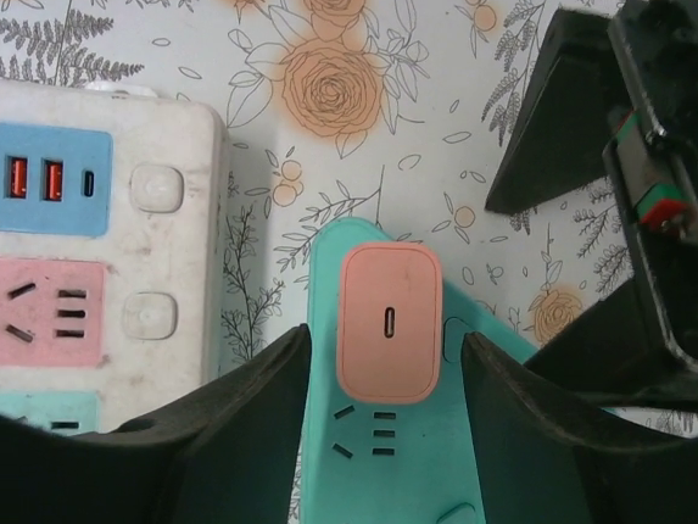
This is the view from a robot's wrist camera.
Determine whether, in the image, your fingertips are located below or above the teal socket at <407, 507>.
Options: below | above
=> above
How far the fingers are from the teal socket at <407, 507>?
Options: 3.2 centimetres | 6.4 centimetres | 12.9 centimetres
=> 6.4 centimetres
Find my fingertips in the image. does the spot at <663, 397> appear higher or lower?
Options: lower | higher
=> lower
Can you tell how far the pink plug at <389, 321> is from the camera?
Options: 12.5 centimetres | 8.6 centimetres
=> 12.5 centimetres
